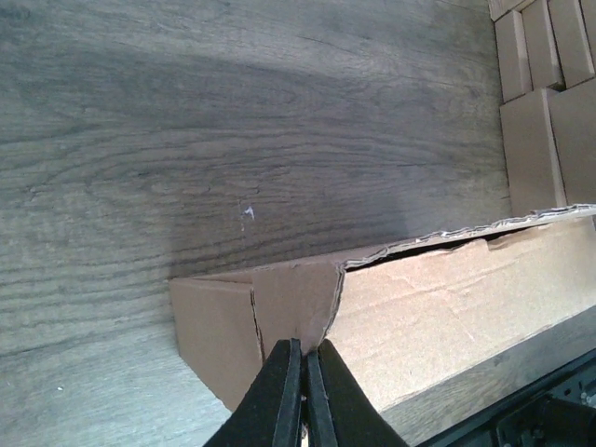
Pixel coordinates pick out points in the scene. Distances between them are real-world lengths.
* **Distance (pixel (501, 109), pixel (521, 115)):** 1.4 inches
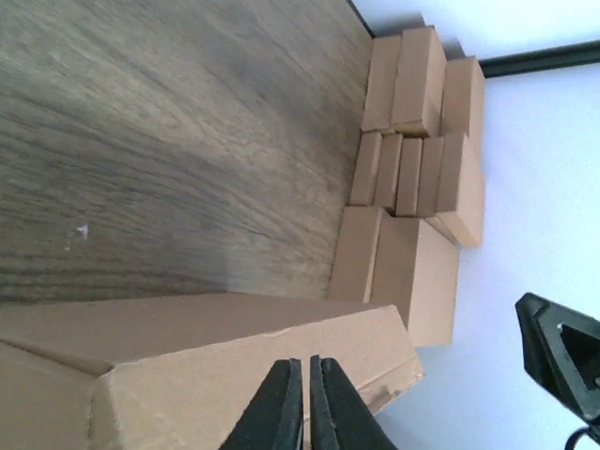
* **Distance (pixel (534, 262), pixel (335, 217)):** 15.2 inches
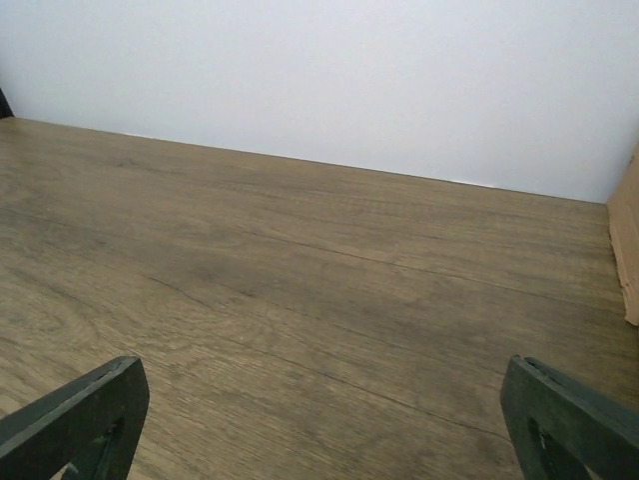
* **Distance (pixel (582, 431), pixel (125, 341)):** 10.5 inches
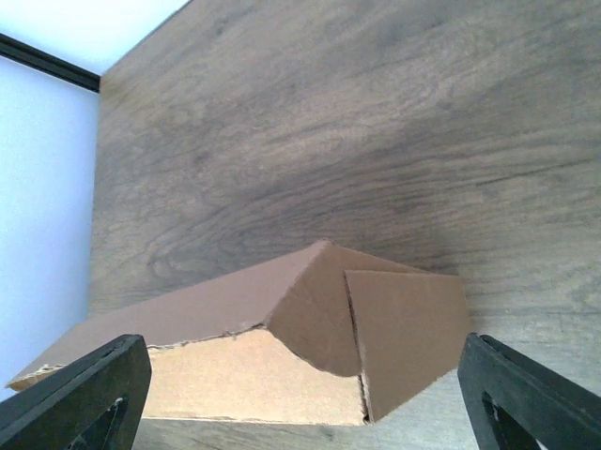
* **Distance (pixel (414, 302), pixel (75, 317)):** 28.9 inches
